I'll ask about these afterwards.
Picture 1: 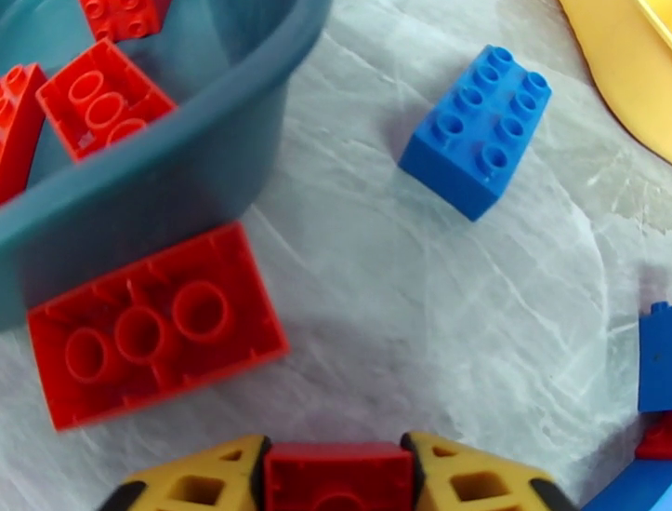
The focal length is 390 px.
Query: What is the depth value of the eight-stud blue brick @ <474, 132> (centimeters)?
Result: 11.0cm
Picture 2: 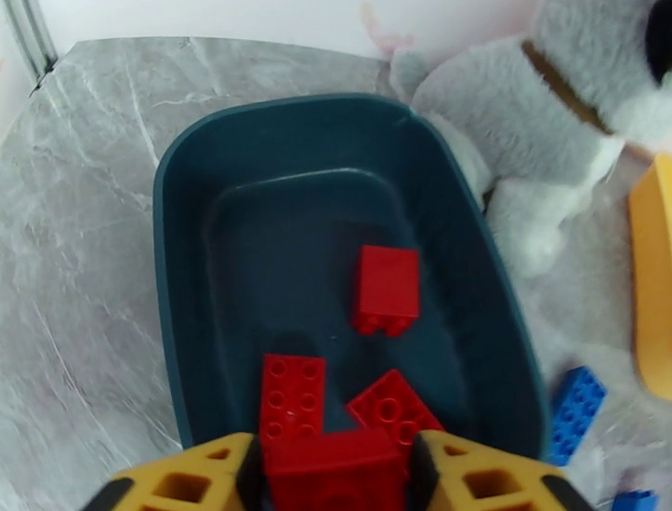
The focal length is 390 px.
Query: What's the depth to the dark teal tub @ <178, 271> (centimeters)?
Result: 18.2cm
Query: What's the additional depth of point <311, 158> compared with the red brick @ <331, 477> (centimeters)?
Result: 17.6cm
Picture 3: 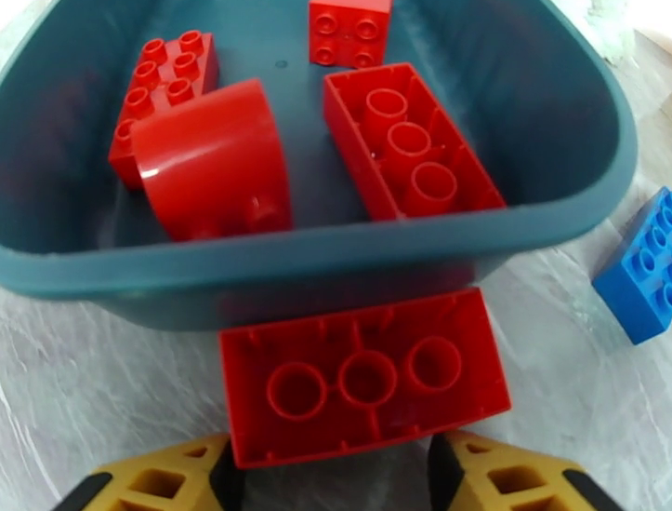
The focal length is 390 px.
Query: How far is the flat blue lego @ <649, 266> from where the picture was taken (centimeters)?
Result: 10.0cm
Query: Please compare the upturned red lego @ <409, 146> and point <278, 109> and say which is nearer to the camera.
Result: the upturned red lego @ <409, 146>
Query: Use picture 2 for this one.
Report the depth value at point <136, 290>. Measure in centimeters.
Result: 22.2cm
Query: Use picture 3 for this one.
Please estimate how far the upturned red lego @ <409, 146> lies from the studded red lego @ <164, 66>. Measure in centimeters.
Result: 9.7cm
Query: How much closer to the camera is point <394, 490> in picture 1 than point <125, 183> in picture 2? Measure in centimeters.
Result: 18.1cm
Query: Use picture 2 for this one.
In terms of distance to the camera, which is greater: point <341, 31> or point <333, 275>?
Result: point <341, 31>
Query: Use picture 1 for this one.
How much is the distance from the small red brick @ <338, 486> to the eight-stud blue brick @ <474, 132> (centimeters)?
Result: 10.2cm
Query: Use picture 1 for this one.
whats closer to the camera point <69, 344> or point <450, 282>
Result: point <69, 344>
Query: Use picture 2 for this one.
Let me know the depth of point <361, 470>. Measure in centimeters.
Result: 7.8cm
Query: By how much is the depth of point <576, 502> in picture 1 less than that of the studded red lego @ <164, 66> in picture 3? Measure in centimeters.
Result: 3.2cm
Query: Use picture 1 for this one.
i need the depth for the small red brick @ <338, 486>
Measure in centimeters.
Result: 6.9cm
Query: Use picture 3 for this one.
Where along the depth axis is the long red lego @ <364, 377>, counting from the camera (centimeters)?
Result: 7.8cm
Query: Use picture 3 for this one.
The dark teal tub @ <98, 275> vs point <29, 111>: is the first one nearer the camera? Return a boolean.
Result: true
